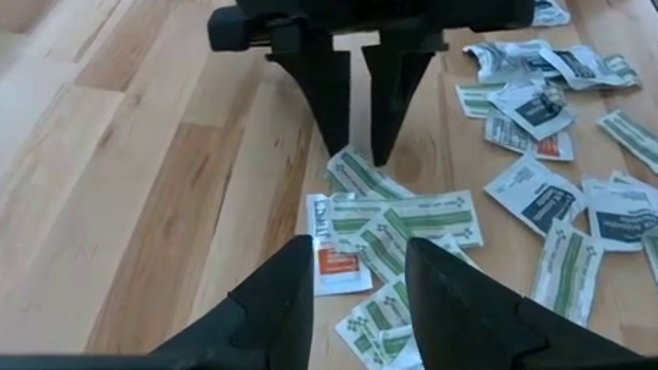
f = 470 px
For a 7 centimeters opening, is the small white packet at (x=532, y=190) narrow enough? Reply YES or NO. YES
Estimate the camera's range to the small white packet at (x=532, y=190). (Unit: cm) 29.6 centimeters
